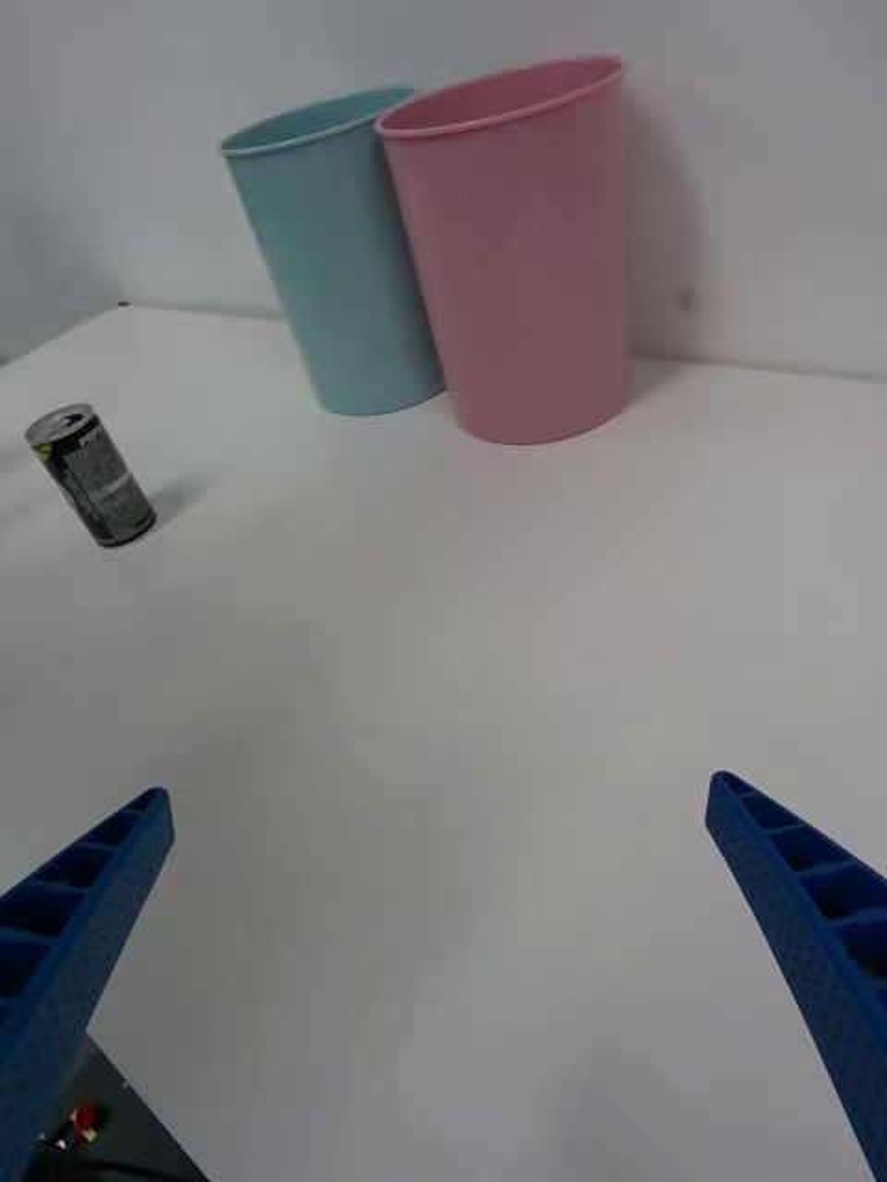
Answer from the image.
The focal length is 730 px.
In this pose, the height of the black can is 10 centimeters.
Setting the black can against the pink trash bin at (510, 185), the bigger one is the pink trash bin.
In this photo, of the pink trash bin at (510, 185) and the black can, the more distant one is the black can.
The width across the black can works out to 5 centimeters.
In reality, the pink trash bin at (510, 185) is 14 centimeters wide.
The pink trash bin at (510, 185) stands 22 centimeters high.
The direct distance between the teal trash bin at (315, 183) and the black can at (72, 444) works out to 26 centimeters.
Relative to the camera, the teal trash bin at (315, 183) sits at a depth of 53 centimeters.
